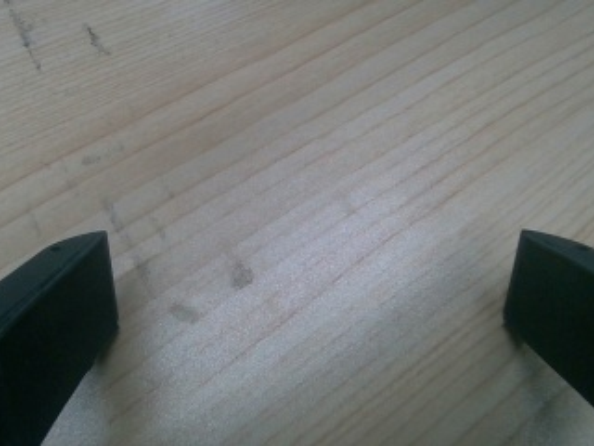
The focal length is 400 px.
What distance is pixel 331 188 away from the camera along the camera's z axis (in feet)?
0.35

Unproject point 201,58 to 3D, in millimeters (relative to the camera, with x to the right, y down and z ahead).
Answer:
(-30, -51, 122)

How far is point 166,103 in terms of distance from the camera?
0.374ft

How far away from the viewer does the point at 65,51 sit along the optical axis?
0.389 feet

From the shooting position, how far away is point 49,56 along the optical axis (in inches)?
4.61

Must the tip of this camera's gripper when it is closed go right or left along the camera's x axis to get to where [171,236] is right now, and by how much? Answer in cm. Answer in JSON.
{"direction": "left", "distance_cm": 3.3}

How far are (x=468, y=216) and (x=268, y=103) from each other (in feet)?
0.21

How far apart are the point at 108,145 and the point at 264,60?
0.05 m

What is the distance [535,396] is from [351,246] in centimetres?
4.9

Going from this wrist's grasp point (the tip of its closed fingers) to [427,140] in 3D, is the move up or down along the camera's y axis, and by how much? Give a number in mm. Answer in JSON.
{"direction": "up", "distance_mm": 30}

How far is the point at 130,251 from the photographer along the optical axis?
0.10 metres

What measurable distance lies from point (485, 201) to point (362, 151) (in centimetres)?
3.5

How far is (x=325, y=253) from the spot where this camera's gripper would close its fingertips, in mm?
14

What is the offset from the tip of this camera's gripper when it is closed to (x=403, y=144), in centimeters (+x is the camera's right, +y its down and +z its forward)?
(2.8, -2.9, 0.3)

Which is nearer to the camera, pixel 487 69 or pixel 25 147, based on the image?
pixel 25 147

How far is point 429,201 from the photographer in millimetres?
109

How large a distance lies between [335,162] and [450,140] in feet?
0.11

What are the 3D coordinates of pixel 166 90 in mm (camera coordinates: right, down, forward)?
(-39, -39, 116)

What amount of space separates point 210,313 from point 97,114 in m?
0.07

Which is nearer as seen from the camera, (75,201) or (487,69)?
(75,201)

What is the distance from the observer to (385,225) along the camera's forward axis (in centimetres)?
10.5

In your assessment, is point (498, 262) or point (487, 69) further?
point (487, 69)

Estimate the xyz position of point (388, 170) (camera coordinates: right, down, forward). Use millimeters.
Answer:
(25, -14, 112)

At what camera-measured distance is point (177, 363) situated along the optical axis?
86 millimetres

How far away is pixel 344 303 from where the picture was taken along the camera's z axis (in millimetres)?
96
